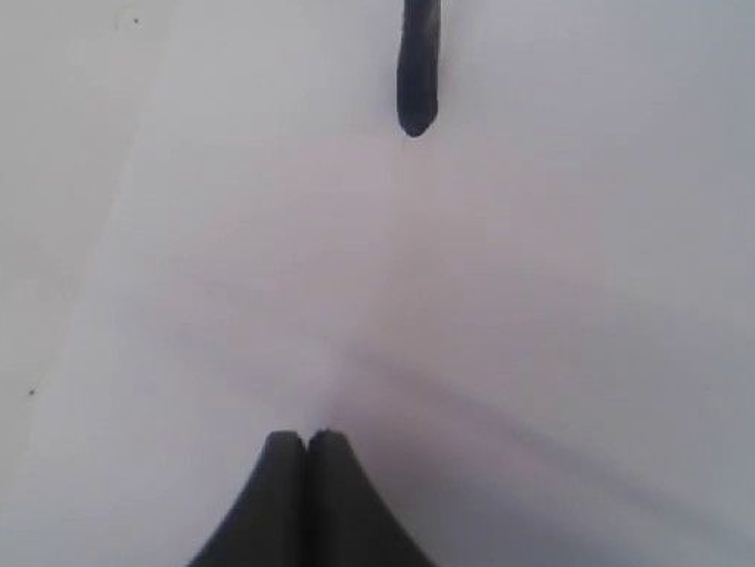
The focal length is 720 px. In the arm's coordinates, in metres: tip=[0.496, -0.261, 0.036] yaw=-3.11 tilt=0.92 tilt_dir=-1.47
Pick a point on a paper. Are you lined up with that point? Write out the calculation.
Paper: pixel (490, 340)
Going straight down, the gripper lands at: (311, 508)
Gap right in the image ≈ 0.036 m
Gap up in the image ≈ 0.031 m
Image right, in the arm's axes = (cos(yaw), sin(yaw)) = (cos(-3.11), sin(-3.11)) = (-1.000, -0.032)
Image up, in the arm's axes = (-sin(yaw), cos(yaw)) = (0.032, -1.000)
Move = gap right · image right + gap up · image up = 0.036 · (-1.000, -0.032) + 0.031 · (0.032, -1.000) = (-0.035, -0.032) m
New position = tip + move = (0.496, -0.261) + (-0.035, -0.032) = (0.461, -0.293) m
Length of the move = √((-0.035)² + (-0.032)²) = 0.047 m
Lined up (within 0.02 m)? 0.047 ≥ 0.02, so no
